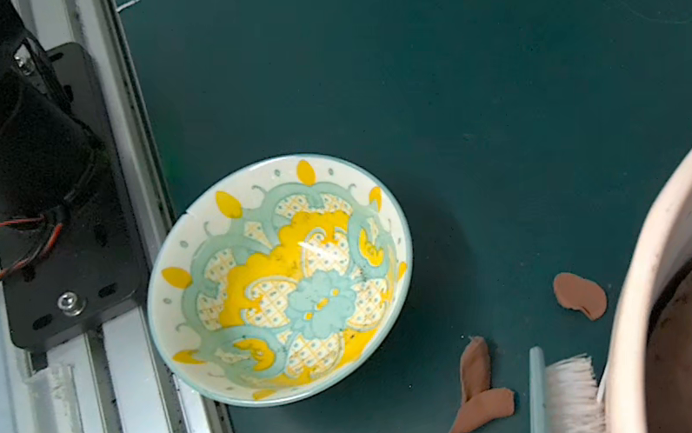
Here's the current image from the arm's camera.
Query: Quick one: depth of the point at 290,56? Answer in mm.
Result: I'd say 465 millimeters.
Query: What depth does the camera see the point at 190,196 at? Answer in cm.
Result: Somewhere near 42.7 centimeters.
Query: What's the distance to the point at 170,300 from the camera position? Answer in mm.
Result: 335 millimeters or so.
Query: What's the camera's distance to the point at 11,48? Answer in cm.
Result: The camera is 34.8 centimeters from the point at 11,48.
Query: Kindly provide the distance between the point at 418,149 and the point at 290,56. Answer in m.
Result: It's about 0.128 meters.
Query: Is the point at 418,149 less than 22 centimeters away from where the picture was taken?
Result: nope
